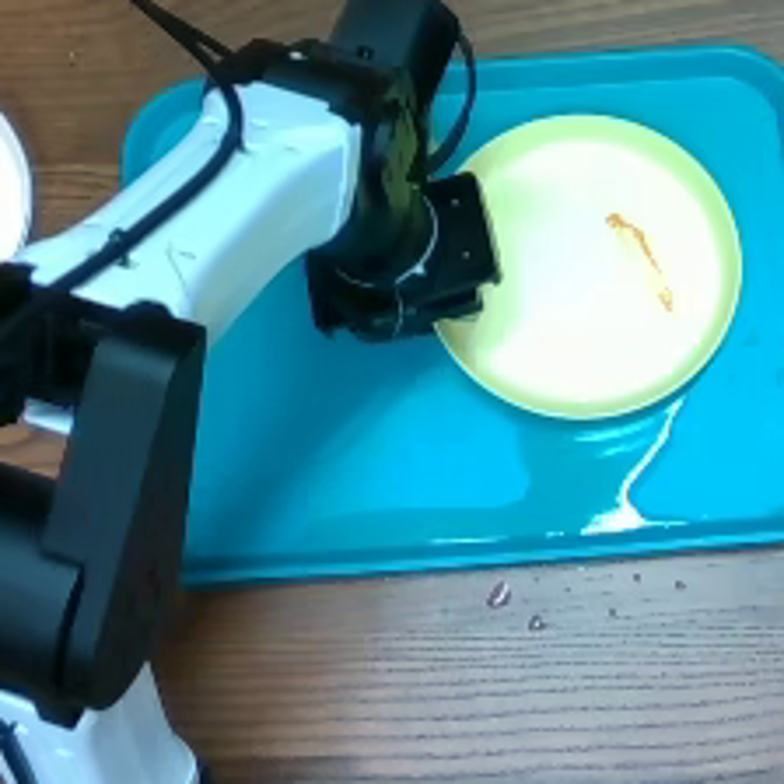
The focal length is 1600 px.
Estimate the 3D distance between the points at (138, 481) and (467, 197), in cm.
38.5
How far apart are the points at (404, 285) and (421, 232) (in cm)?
3.3
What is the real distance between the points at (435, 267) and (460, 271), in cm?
1.3
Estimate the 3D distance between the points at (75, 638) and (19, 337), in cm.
9.7
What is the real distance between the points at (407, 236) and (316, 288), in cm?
8.2
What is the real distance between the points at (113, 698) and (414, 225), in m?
0.326
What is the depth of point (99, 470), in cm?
47.2
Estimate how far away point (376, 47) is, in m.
0.744
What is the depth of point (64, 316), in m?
0.500
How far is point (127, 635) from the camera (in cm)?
49.7
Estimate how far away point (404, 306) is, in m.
0.821
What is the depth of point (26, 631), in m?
0.475
